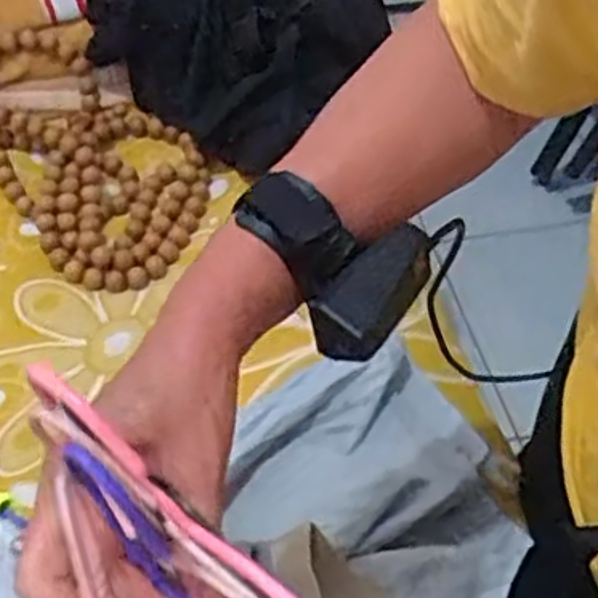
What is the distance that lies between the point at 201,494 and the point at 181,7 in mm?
672

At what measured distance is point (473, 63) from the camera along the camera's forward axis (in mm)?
425

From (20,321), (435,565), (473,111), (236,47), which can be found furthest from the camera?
(236,47)

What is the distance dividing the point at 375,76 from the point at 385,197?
0.202 feet

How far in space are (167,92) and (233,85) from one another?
0.069 m

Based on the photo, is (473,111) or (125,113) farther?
(125,113)

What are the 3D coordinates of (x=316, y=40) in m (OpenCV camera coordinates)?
(0.017, -0.259, 0.927)

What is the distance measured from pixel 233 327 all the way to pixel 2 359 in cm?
44.6

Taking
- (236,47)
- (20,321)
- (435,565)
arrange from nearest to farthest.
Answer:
(435,565) → (20,321) → (236,47)

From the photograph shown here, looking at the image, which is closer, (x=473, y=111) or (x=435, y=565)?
(x=473, y=111)

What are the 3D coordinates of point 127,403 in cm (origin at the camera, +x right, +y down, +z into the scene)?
(-7.1, 4.3, 38.3)

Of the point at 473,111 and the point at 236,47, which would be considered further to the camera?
the point at 236,47

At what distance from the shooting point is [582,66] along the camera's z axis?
1.241ft

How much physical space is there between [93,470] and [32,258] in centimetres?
58.0

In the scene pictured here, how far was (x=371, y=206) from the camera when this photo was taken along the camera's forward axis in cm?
45.2

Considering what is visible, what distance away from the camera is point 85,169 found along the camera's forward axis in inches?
34.51

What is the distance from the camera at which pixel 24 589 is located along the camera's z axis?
37.9 cm

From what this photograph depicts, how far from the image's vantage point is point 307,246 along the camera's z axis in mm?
432

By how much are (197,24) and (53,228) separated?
0.256 metres

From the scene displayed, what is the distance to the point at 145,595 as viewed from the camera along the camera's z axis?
0.369 metres

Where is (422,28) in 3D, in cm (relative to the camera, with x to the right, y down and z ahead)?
(6.1, -13.6, 46.6)

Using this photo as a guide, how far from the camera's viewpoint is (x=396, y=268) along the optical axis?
0.435 metres

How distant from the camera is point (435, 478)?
737 millimetres
